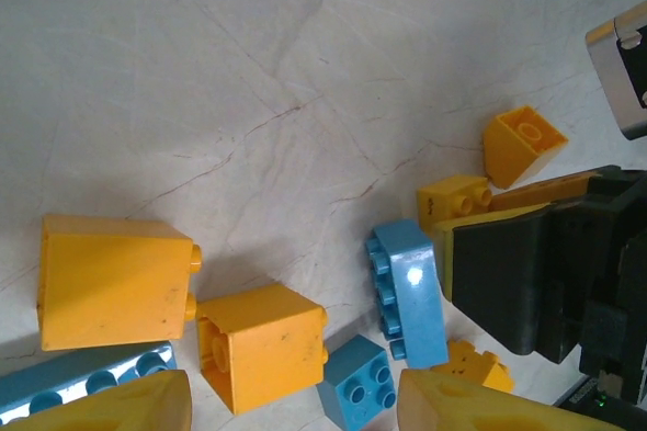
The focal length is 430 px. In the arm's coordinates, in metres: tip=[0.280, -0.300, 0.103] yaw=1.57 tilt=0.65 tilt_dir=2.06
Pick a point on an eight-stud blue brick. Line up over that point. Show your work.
Eight-stud blue brick: at (399, 248)
Spot straight below the gripper: (197, 318)
Error right in the picture ~ 0.091 m
Error up in the picture ~ 0.012 m
Picture right, in the arm's axes = (cos(yaw), sin(yaw)) = (cos(1.57), sin(1.57)) = (0.001, 1.000)
Picture up, in the arm's axes = (-sin(yaw), cos(yaw)) = (-1.000, 0.001)
Move = error right * picture right + error up * picture up = 0.091 * (0.001, 1.000) + 0.012 * (-1.000, 0.001) = (-0.012, 0.091) m
Goal = tip + move = (0.280, -0.300) + (-0.012, 0.091) = (0.268, -0.209) m
Distance to move = sqrt((-0.012)**2 + 0.091**2) = 0.092 m
Lined up already (within 0.02 m)? 0.092 >= 0.02, so no
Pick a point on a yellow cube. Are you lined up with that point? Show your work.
Yellow cube: at (263, 352)
Spot straight below the gripper: (197, 318)
Error right in the picture ~ 0.022 m
Error up in the picture ~ -0.016 m
Picture right, in the arm's axes = (cos(yaw), sin(yaw)) = (cos(1.57), sin(1.57)) = (0.001, 1.000)
Picture up, in the arm's axes = (-sin(yaw), cos(yaw)) = (-1.000, 0.001)
Move = error right * picture right + error up * picture up = 0.022 * (0.001, 1.000) + (-0.016) * (-1.000, 0.001) = (0.016, 0.022) m
Goal = tip + move = (0.280, -0.300) + (0.016, 0.022) = (0.296, -0.278) m
Distance to move = sqrt(0.016**2 + 0.022**2) = 0.027 m
Lined up (within 0.02 m)? 0.027 >= 0.02, so no
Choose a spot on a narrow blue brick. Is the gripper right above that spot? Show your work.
Narrow blue brick: at (72, 376)
Spot straight below the gripper: (197, 318)
Error right in the picture ~ -0.036 m
Error up in the picture ~ -0.015 m
Picture right, in the arm's axes = (cos(yaw), sin(yaw)) = (cos(1.57), sin(1.57)) = (0.001, 1.000)
Picture up, in the arm's axes = (-sin(yaw), cos(yaw)) = (-1.000, 0.001)
Move = error right * picture right + error up * picture up = -0.036 * (0.001, 1.000) + (-0.015) * (-1.000, 0.001) = (0.015, -0.036) m
Goal = tip + move = (0.280, -0.300) + (0.015, -0.036) = (0.295, -0.336) m
Distance to move = sqrt(0.015**2 + (-0.036)**2) = 0.039 m
Lined up (within 0.02 m)? 0.039 >= 0.02, so no
